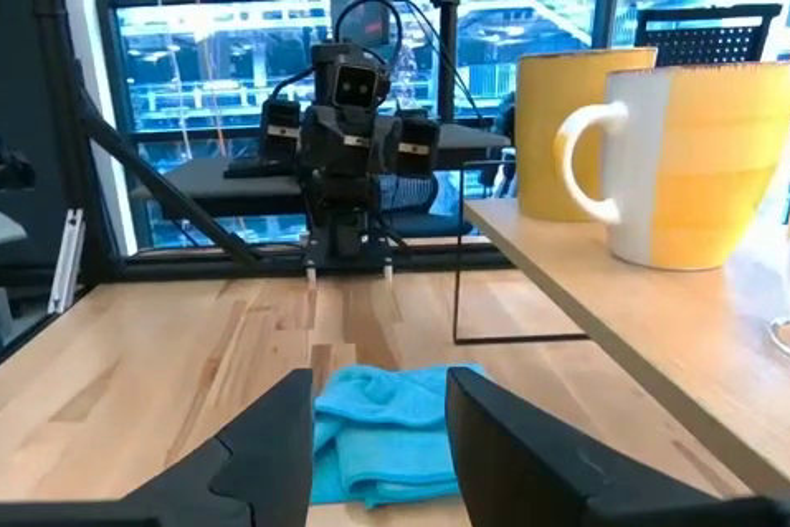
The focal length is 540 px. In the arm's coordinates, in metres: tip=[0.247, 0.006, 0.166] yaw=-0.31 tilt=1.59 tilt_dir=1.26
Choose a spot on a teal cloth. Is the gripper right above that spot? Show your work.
Teal cloth: pixel (382, 446)
Where the gripper would land: below the picture
Error right in the picture: about 0.017 m
Error up in the picture: about 0.218 m
Picture right, in the arm's axes = (cos(yaw), sin(yaw)) = (cos(-0.31), sin(-0.31)) = (0.952, -0.305)
Picture up, in the arm's axes = (-sin(yaw), cos(yaw)) = (0.305, 0.952)
Move = error right * picture right + error up * picture up = 0.017 * (0.952, -0.305) + 0.218 * (0.305, 0.952) = (0.083, 0.202) m
Goal = tip + move = (0.247, 0.006) + (0.083, 0.202) = (0.330, 0.208) m
Length of the move = sqrt(0.083^2 + 0.202^2) = 0.218 m
Lined up (within 0.02 m)? 0.218 >= 0.02, so no
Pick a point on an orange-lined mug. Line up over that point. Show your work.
Orange-lined mug: pixel (694, 121)
Where the gripper would land: below the picture
Error right in the picture: about 0.165 m
Error up in the picture: about 0.174 m
Picture right, in the arm's axes = (cos(yaw), sin(yaw)) = (cos(-0.31), sin(-0.31)) = (0.952, -0.305)
Picture up, in the arm's axes = (-sin(yaw), cos(yaw)) = (0.305, 0.952)
Move = error right * picture right + error up * picture up = 0.165 * (0.952, -0.305) + 0.174 * (0.305, 0.952) = (0.210, 0.115) m
Goal = tip + move = (0.247, 0.006) + (0.210, 0.115) = (0.457, 0.121) m
Length of the move = sqrt(0.210^2 + 0.115^2) = 0.239 m
Lined up before moving (within 0.02 m)? 0.239 >= 0.02, so no
